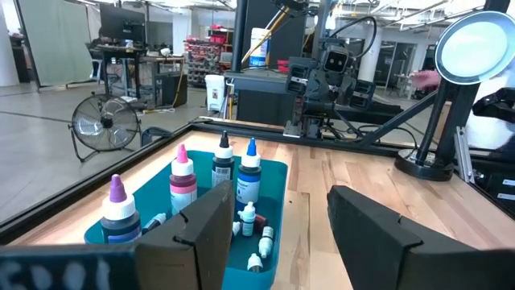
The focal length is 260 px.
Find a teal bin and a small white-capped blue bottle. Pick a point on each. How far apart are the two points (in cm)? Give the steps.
Teal bin: pixel (153, 194), depth ≈ 37.0 cm
Small white-capped blue bottle: pixel (249, 169), depth ≈ 39.0 cm
Difference across the image ≈ 14.1 cm
Depth difference = 39.0 − 37.0 = 2.0 cm
Distance = √(difference across the image² + depth difference²) = √(14.1² + 2.0²) = 14.2 cm
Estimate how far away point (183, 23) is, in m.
4.59
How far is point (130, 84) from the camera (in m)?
4.17
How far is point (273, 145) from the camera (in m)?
0.76
